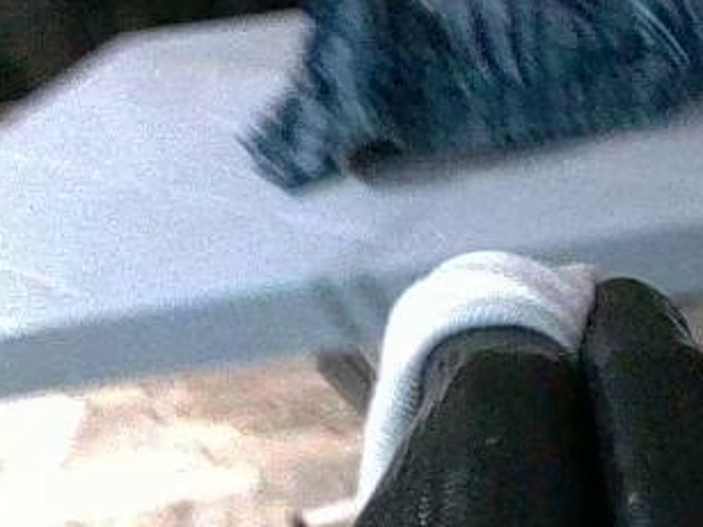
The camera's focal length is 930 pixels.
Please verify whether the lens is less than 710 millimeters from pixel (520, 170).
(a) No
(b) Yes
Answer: (b) Yes
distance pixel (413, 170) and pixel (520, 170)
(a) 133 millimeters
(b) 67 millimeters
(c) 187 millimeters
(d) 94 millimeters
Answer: (b) 67 millimeters
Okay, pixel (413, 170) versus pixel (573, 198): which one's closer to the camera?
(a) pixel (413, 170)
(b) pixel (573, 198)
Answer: (b) pixel (573, 198)
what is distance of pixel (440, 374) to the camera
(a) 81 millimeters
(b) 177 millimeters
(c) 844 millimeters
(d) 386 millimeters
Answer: (a) 81 millimeters
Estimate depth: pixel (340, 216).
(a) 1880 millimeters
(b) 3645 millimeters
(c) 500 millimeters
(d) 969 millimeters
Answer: (c) 500 millimeters
